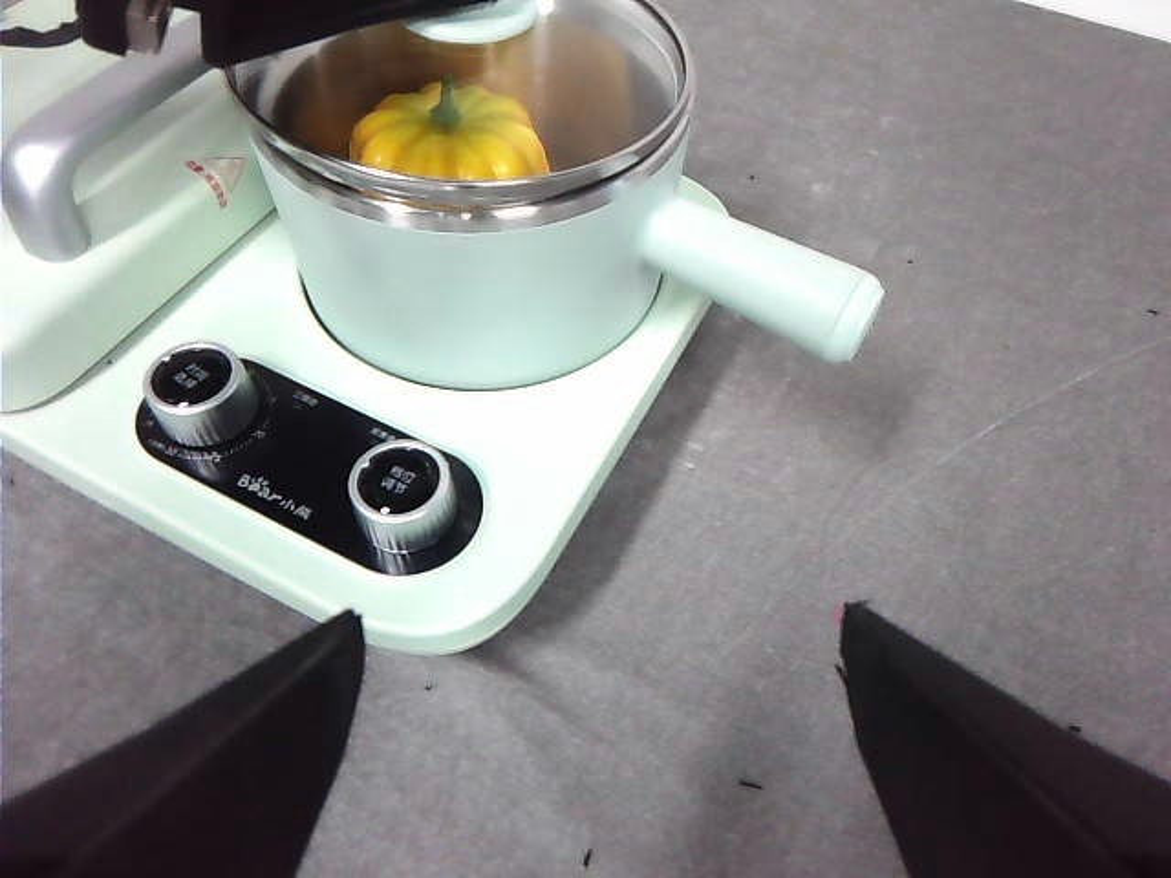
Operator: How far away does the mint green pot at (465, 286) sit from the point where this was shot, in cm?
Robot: About 27.0 cm.
